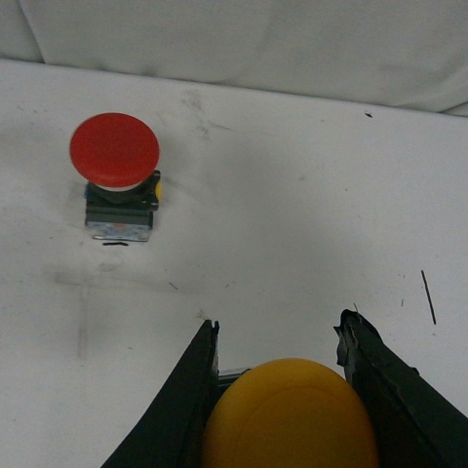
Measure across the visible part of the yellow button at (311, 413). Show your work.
Real size ≈ 3.2 cm
Opposite edges: (212, 413), (367, 413)
Size in the image = 367 − 212 = 155 px
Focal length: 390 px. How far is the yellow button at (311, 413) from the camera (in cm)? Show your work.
Depth = focal length × real size / size in the image = 390 × 3.2 / 155 = 8.1 cm
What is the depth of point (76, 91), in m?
0.27
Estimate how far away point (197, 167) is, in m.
0.27
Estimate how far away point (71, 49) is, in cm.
25.3
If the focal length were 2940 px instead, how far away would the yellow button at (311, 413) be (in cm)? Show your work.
Depth = focal length × real size / size in the image = 2940 × 3.2 / 155 = 60.7 cm
